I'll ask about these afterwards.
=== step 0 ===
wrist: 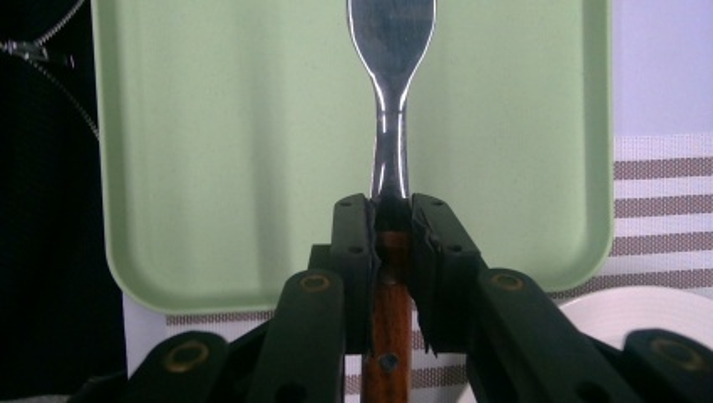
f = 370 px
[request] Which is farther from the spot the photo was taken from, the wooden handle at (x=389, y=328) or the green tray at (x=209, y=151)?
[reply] green tray
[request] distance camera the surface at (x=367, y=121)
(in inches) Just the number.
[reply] 7.9
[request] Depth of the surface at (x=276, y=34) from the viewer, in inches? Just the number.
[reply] 7.6
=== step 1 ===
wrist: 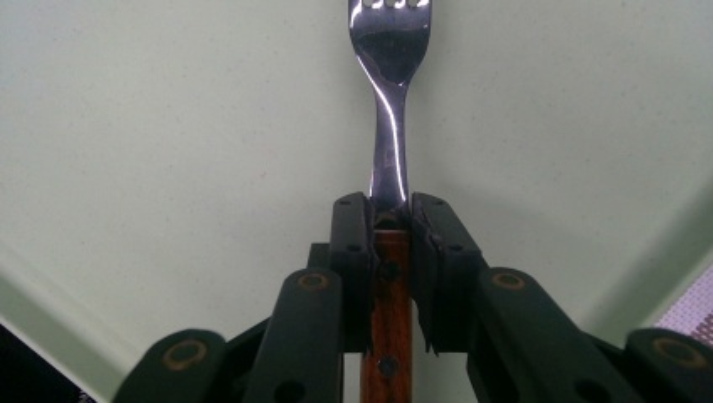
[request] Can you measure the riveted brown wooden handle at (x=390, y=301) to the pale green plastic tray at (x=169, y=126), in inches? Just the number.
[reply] 4.2
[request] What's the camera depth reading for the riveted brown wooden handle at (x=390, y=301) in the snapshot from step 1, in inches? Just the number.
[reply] 3.6
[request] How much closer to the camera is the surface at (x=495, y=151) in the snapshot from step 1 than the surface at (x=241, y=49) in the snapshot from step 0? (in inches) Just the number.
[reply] 2.7
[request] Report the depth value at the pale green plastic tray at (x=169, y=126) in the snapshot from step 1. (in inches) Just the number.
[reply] 5.5
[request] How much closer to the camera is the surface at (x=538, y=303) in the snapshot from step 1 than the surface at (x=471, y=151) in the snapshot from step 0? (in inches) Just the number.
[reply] 5.6
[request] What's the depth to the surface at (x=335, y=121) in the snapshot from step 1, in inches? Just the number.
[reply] 5.1
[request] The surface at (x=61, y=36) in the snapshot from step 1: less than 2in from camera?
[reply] no
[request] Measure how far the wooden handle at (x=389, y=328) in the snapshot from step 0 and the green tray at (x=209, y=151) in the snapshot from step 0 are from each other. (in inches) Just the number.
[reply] 5.8
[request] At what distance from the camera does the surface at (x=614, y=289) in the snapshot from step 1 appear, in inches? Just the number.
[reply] 4.7
